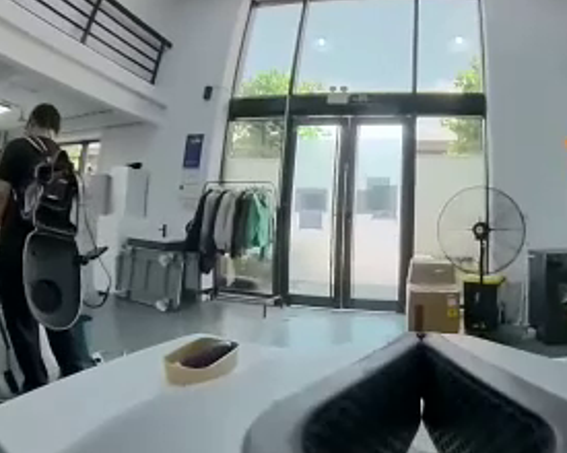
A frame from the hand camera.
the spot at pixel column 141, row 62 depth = 4.48 m
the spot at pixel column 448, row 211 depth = 3.10 m
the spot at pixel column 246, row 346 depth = 0.89 m
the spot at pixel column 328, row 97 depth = 4.00 m
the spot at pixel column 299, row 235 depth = 4.24 m
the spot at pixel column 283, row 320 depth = 3.68 m
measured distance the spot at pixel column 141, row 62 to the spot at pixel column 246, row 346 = 4.92 m
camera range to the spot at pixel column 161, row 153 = 4.73 m
